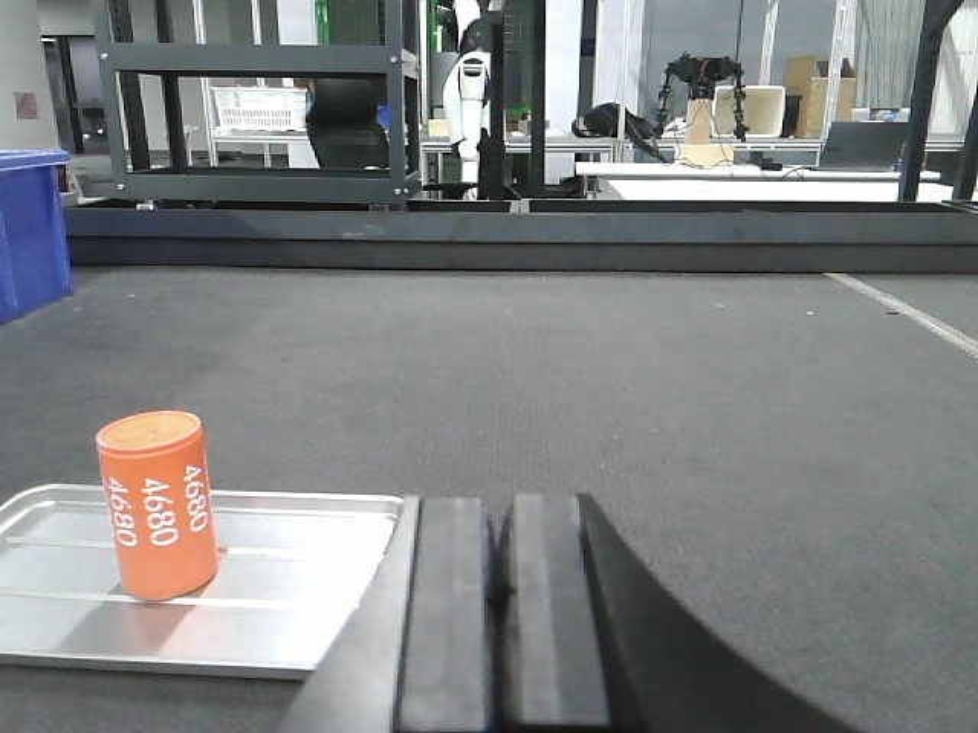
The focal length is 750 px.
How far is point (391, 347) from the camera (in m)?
0.744
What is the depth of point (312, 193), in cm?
175.2
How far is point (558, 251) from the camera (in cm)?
106.9
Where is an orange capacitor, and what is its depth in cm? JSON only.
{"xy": [158, 503], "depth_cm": 36.2}
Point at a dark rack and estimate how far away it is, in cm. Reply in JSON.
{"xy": [260, 58], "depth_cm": 161.2}
